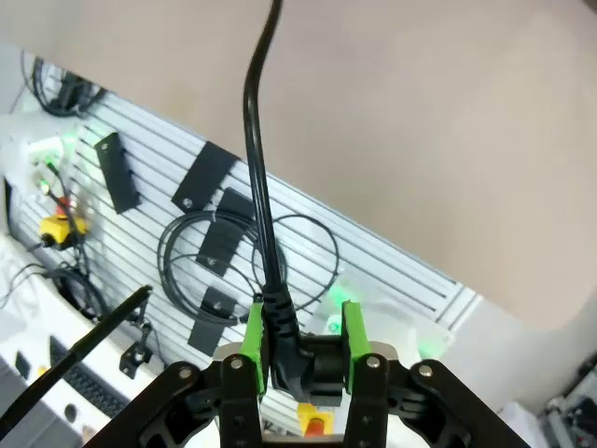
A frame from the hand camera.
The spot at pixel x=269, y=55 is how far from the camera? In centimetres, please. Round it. 34 centimetres
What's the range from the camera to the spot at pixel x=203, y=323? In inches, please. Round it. 24 inches
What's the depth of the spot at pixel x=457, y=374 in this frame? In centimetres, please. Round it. 141 centimetres
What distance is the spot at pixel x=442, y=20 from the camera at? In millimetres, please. 289 millimetres
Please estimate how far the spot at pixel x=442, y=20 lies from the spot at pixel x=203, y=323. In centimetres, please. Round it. 62 centimetres
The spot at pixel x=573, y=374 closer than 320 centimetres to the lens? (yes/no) yes
